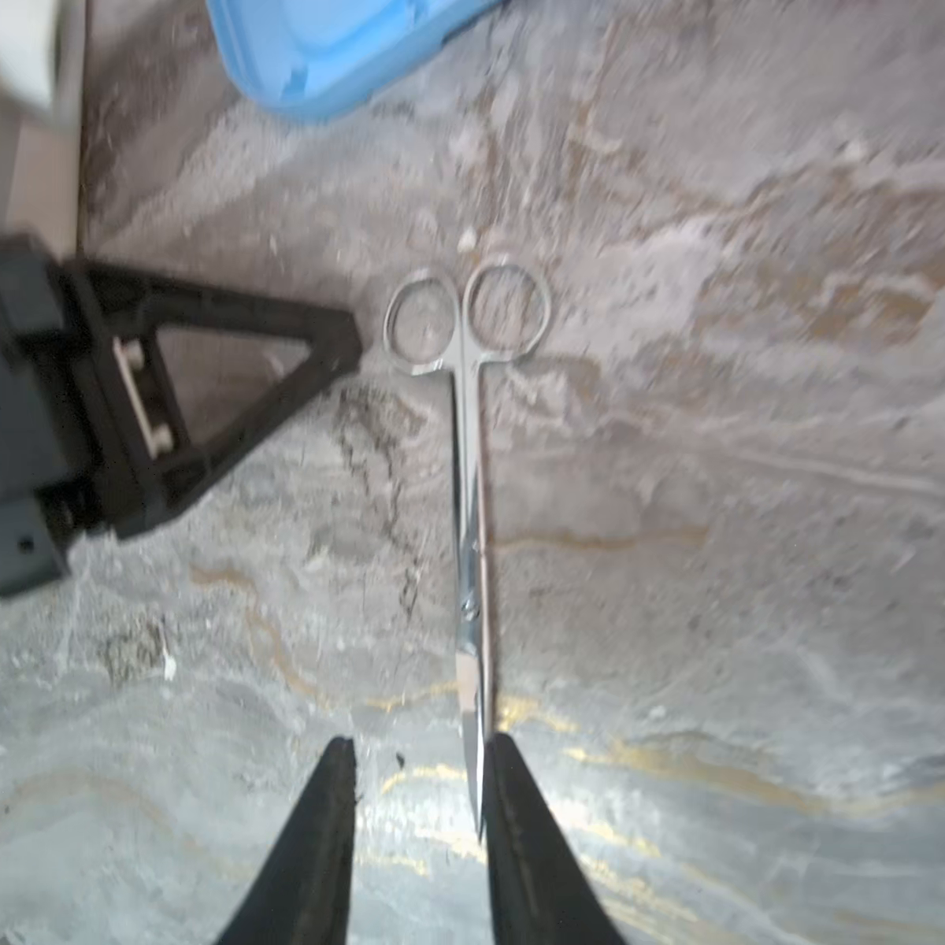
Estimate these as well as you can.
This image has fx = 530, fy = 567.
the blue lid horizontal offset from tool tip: 37 mm left.
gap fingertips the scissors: 112 mm.
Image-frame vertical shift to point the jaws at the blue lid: Up.
